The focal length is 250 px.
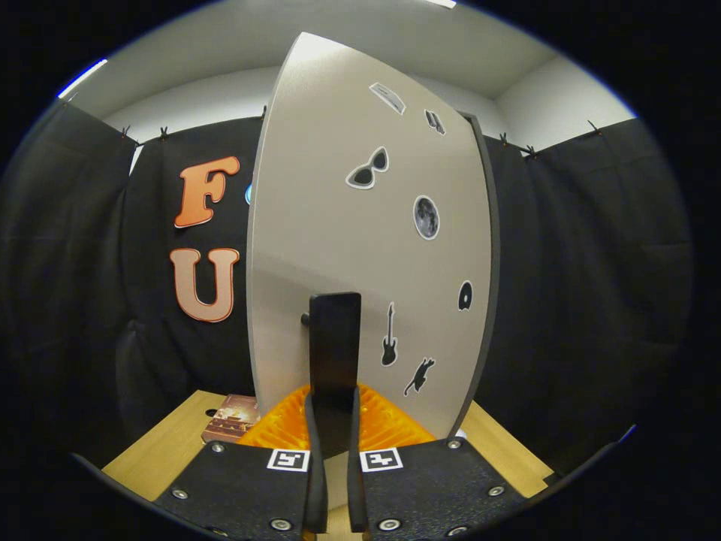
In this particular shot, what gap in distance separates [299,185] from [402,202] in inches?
1.27

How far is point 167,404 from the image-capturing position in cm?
20.8

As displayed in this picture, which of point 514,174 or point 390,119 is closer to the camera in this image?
point 390,119

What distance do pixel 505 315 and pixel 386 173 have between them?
0.287 meters

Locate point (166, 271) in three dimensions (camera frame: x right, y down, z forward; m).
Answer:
(-0.227, 0.000, 0.217)

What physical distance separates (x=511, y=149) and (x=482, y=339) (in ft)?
1.115

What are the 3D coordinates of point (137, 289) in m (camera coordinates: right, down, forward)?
(-0.279, 0.026, 0.207)

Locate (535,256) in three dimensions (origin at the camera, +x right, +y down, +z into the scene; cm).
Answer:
(24.3, -2.3, 26.8)

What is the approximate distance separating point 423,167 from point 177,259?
271 mm

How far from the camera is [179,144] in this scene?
209 mm

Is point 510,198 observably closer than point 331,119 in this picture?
No

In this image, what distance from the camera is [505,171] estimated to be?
0.264m

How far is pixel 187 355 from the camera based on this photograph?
222mm

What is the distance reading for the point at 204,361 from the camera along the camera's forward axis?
0.225 metres

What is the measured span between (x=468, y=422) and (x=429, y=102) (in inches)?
11.44

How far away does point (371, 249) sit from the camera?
62 mm

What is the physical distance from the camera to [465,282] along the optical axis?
0.292 feet

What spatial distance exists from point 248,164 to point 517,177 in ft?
1.146

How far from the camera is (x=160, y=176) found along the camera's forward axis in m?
0.207

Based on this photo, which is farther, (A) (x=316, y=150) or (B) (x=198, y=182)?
(B) (x=198, y=182)

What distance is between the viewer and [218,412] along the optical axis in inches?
5.58
